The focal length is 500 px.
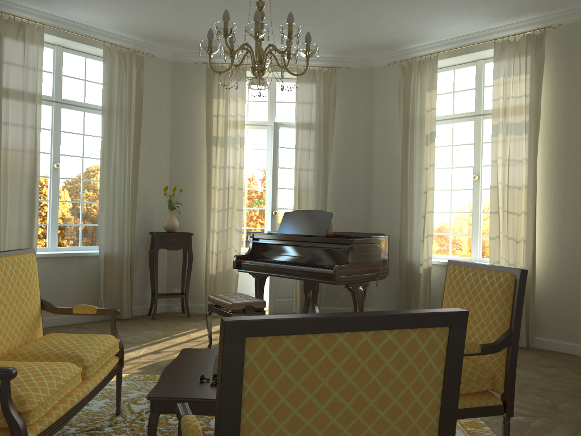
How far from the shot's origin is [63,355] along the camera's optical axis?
2.71m

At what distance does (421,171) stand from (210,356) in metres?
4.17

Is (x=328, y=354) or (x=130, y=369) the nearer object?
(x=328, y=354)

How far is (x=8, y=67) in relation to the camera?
5.37m

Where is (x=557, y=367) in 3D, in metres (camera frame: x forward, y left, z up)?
(4.76, -2.52, -1.41)

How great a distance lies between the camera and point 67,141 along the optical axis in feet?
20.7

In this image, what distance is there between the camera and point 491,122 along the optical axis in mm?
6227

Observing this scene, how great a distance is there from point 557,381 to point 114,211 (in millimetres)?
5114

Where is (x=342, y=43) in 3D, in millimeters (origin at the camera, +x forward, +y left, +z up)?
(6460, -666, 2233)

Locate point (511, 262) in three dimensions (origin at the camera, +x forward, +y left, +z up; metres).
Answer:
(5.56, -2.44, -0.49)

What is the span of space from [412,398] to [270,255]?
14.2ft

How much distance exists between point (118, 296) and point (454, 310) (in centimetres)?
571

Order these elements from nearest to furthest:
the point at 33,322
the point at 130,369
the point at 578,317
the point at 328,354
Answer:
the point at 328,354, the point at 33,322, the point at 130,369, the point at 578,317

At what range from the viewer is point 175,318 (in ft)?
21.5

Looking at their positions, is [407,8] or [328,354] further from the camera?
[407,8]

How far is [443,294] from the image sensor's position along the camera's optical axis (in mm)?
3272

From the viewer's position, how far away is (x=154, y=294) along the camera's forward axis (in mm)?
6663

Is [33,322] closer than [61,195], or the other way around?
[33,322]

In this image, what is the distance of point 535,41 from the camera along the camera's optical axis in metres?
5.42

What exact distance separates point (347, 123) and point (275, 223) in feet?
5.72

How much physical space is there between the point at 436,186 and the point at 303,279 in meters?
2.71

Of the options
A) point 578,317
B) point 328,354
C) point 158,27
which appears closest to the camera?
point 328,354

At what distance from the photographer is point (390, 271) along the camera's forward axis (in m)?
6.82
